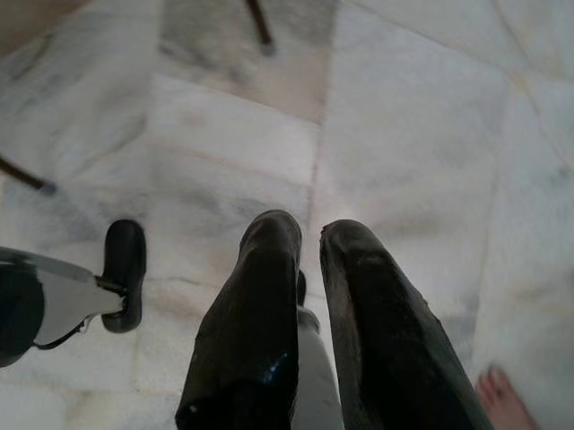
distance from camera to the surface at [456, 267]?
1. 0.34 meters
2. 0.66 meters
2.
Along the viewing direction, how far away is the surface at [75, 414]?
1. 0.65 meters
2. 1.29 meters
1.
Find the distance between the surface at [114, 213] and the camera.
1. 0.99 meters
2. 0.64 meters
2.
Camera distance of the surface at [353, 105]?
1. 1.19 meters
2. 0.65 meters
2.
